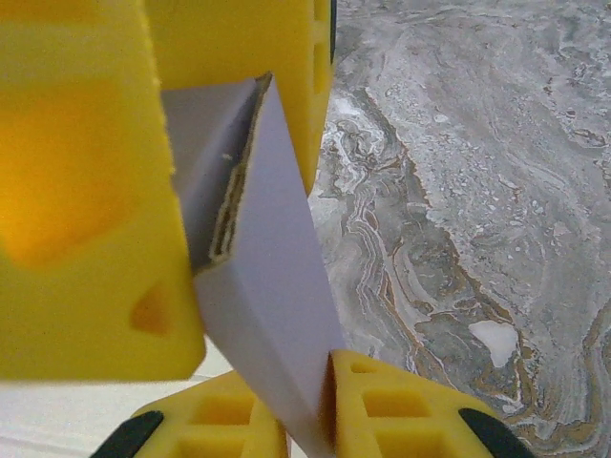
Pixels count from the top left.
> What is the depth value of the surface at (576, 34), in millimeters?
approx. 325 millimeters
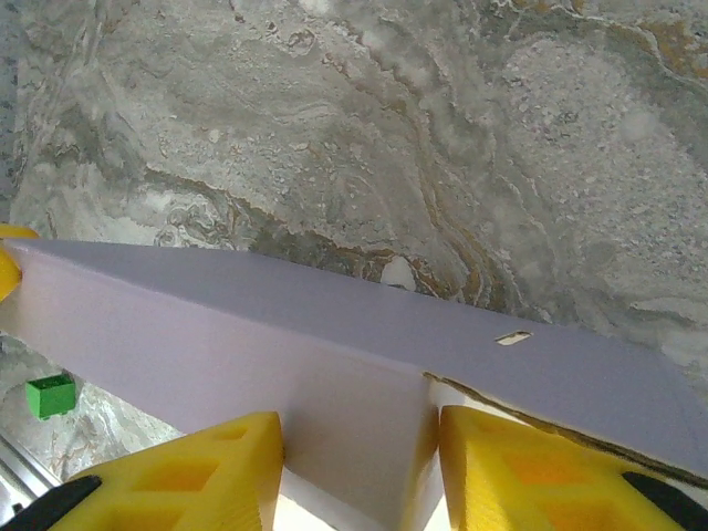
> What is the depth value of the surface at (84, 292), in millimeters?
approx. 144 millimeters
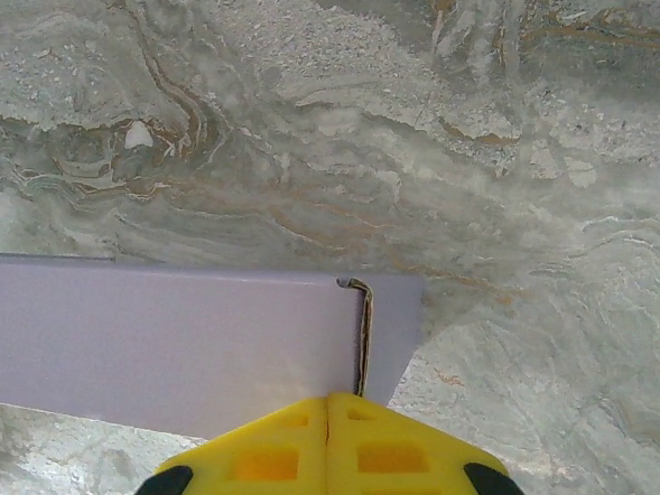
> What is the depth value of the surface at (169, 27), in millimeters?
approx. 276 millimeters
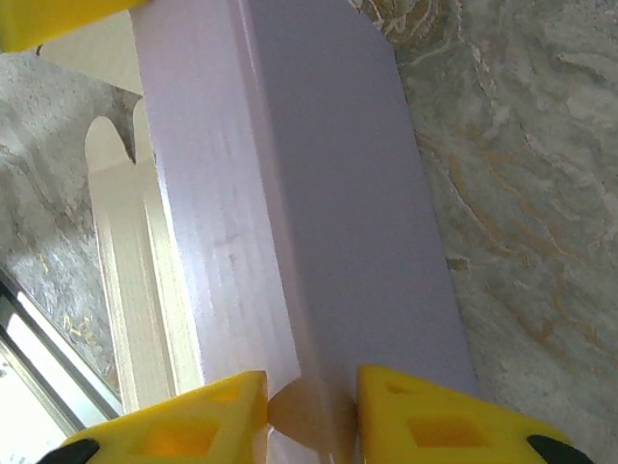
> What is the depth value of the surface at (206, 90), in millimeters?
approx. 102 millimeters
